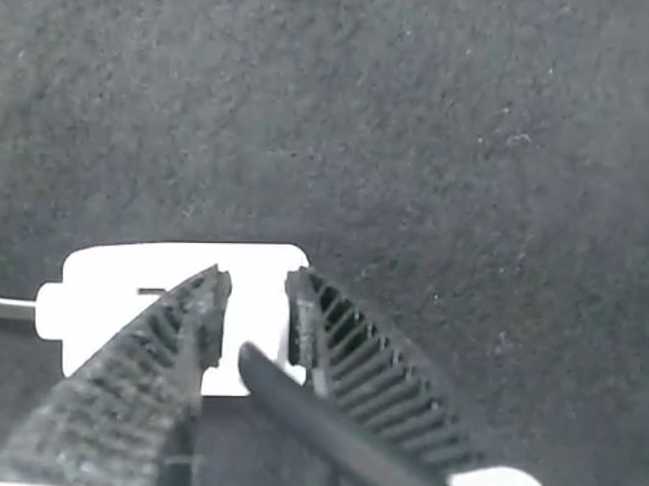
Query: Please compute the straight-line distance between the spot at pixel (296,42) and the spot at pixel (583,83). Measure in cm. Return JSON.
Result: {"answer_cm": 6.2}
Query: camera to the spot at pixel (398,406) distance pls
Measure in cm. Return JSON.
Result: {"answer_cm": 9.1}
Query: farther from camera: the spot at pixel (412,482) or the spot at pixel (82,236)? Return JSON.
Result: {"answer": "spot at pixel (82,236)"}
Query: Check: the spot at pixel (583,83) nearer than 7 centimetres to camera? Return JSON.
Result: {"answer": false}
